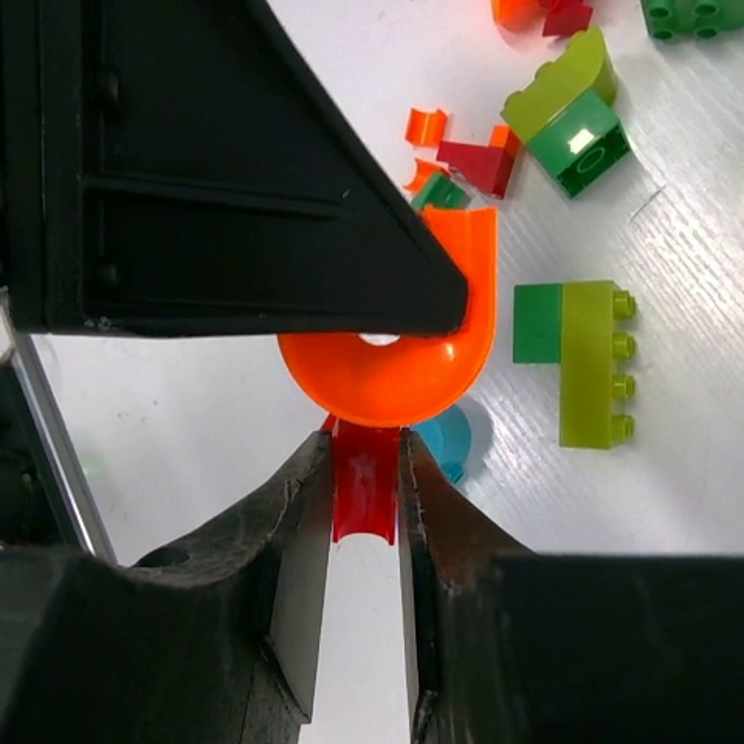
Quick check: how far is the small green brick at 535,301 from the red curved plastic brick at 366,453 in centimetres? Digits only. Answer: 12.3
Judging by the image, how wide do you think the small green brick at 535,301 is in centimetres? Digits only. Answer: 1.8
Report the longest visible dimension of the small green brick at 535,301. [centimetres] Digits only. Answer: 3.1
